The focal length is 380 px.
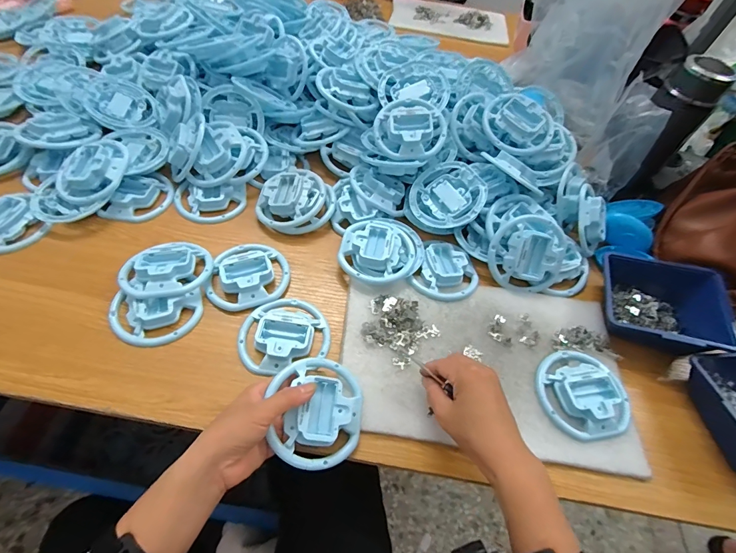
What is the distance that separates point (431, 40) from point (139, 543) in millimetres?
962

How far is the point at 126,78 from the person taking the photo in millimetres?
629

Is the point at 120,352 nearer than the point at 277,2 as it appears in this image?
Yes

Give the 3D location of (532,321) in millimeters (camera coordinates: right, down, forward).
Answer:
(210, 57, 485)

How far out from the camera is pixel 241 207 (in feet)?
1.807

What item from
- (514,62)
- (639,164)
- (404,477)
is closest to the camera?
(639,164)

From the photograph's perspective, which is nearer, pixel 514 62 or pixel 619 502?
pixel 619 502

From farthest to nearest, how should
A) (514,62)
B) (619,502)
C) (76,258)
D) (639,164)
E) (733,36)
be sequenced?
(733,36), (514,62), (639,164), (76,258), (619,502)

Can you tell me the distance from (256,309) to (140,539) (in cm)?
23.7

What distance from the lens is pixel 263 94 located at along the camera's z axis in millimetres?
623

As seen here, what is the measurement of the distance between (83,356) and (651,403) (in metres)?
0.651

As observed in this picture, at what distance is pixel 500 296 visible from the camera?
0.506 metres

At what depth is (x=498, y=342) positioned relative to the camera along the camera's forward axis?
0.463 metres

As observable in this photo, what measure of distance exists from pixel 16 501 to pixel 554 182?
1.325 m

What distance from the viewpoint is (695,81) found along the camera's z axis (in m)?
0.491

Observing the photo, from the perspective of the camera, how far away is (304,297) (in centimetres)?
48.2

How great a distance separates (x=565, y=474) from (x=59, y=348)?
563mm

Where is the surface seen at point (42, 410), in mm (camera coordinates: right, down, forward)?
(-652, 268, 761)

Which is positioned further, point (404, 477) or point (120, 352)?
point (404, 477)

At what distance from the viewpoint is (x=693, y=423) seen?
0.433 metres

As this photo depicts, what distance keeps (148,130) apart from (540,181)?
0.602 m

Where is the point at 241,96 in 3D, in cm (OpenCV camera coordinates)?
(-19.5, -27.8, 58.8)

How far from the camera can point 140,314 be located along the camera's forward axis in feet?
1.402
